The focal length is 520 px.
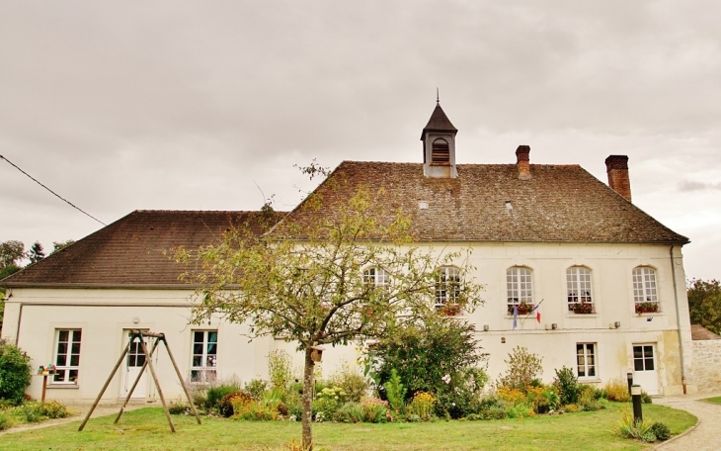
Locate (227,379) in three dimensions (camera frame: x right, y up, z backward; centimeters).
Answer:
(-433, -500, -1706)

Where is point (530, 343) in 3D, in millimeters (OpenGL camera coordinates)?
(5919, -4101, -18203)

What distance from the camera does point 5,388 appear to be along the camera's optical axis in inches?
619

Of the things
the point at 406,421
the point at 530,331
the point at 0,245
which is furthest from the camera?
the point at 0,245

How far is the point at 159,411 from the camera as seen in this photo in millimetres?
14055

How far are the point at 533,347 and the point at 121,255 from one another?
49.2 ft

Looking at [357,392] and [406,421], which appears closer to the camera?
[406,421]

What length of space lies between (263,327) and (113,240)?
13.7 m

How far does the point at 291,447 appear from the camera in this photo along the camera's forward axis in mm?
7957

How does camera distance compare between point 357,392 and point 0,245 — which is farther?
point 0,245

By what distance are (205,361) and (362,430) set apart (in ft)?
27.3

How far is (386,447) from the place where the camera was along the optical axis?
30.3 ft

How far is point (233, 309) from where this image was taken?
8492mm

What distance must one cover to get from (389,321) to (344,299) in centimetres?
78

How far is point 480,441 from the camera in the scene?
973cm

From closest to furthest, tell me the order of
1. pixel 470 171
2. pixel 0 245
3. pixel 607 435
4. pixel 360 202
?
pixel 360 202 → pixel 607 435 → pixel 470 171 → pixel 0 245

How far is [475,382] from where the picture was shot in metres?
13.8

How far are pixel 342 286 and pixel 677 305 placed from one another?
16114 mm

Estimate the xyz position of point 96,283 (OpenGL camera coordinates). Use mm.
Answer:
(-8904, -1947, -17656)

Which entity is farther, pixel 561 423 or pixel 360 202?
pixel 561 423

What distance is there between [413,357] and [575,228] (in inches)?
366

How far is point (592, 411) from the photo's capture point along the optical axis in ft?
45.1

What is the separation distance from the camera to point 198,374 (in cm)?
1742
